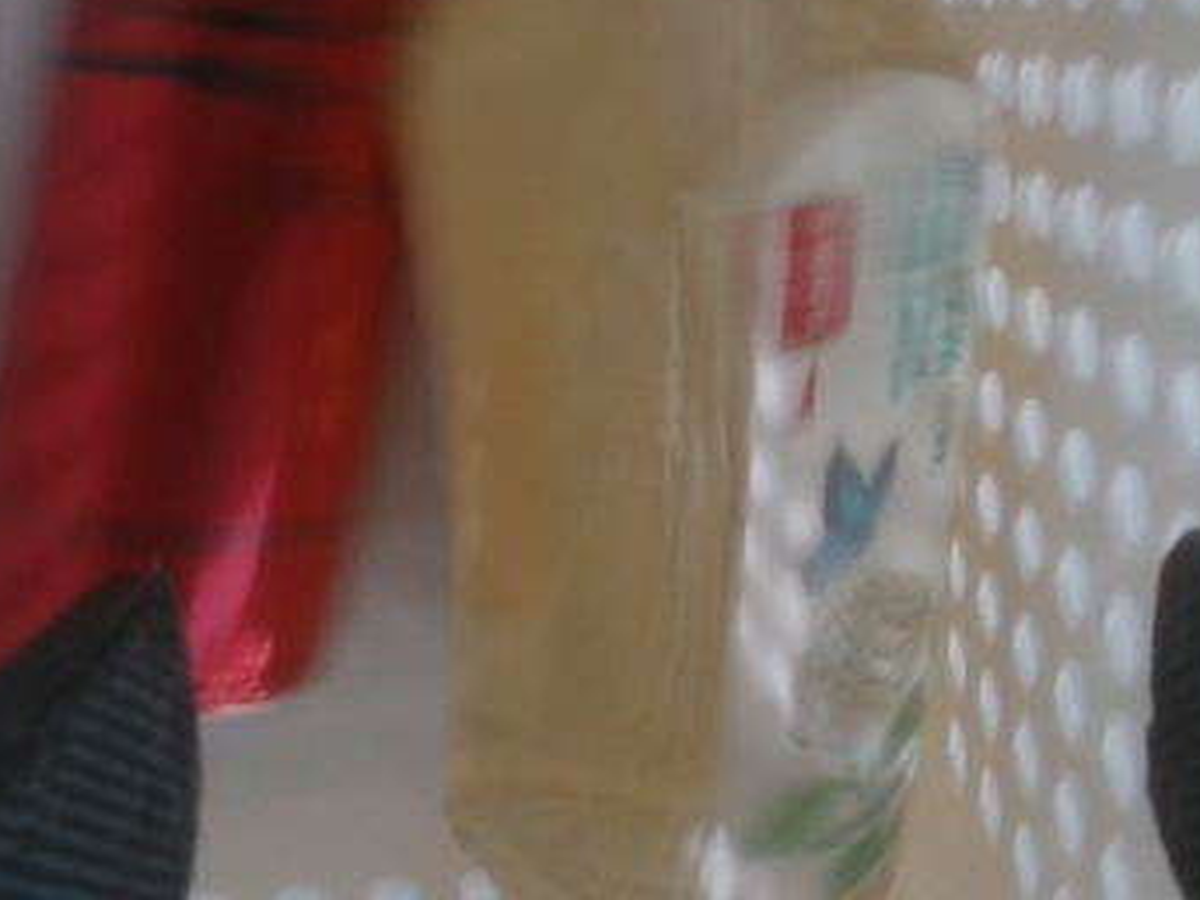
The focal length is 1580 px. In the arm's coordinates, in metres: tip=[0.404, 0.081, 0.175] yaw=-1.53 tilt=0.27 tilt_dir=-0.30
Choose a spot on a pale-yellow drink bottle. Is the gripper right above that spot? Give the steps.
Pale-yellow drink bottle: at (652, 372)
Spot straight below the gripper: (631, 512)
Gap right in the image ≈ 0.003 m
Gap up in the image ≈ 0.015 m
Image right, in the arm's axes = (cos(yaw), sin(yaw)) = (cos(-1.53), sin(-1.53)) = (0.041, -0.999)
Image up, in the arm's axes = (-sin(yaw), cos(yaw)) = (0.999, 0.041)
Move = gap right × image right + gap up × image up = 0.003 × (0.041, -0.999) + 0.015 × (0.999, 0.041) = (0.015, -0.002) m
New position = tip + move = (0.404, 0.081) + (0.015, -0.002) = (0.419, 0.079) m
Distance to move = √(0.015² + (-0.002)²) = 0.015 m
Lined up (within 0.02 m)? 0.015 < 0.02, so yes
